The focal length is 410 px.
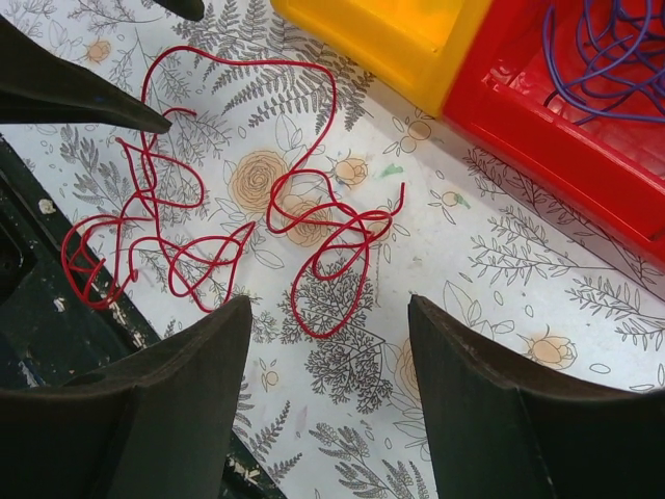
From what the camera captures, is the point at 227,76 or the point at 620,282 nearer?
the point at 620,282

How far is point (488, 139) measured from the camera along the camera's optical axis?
0.607 feet

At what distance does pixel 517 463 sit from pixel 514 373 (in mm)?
20

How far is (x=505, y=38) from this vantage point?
0.164 m

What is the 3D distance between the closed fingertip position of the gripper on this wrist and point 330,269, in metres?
0.081

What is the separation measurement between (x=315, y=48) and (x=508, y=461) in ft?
0.818

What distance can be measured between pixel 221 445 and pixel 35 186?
0.293m

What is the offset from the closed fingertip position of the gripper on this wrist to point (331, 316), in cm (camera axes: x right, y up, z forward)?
(0.1, -1.5, 7.7)

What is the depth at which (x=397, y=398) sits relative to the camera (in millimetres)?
211

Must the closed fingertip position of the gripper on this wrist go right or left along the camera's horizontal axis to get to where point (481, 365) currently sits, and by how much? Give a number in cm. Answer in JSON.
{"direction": "right", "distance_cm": 3.2}

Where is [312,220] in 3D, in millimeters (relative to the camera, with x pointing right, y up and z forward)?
(-12, 19, 236)

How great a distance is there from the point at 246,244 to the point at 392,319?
0.317 ft

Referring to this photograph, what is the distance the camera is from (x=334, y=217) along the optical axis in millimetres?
234

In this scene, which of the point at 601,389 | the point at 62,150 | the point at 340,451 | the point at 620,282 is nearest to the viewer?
the point at 601,389

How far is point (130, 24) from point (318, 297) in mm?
246

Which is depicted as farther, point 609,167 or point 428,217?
point 428,217

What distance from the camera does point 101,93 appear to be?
15.1 cm

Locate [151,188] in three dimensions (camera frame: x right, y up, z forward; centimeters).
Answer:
(-12.0, 4.3, 26.9)

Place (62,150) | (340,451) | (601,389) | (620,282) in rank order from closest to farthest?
(601,389) → (620,282) → (340,451) → (62,150)

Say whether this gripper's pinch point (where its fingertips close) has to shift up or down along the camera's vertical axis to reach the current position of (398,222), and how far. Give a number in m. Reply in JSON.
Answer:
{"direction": "up", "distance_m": 0.036}

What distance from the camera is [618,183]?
0.530ft

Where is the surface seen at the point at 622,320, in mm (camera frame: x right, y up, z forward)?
(136, -31, 190)

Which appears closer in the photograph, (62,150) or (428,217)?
(428,217)

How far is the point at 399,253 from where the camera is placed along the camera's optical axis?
22.1 cm

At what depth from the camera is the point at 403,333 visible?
21.5 centimetres

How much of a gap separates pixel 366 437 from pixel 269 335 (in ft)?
0.249

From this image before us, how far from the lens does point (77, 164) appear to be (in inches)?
11.38
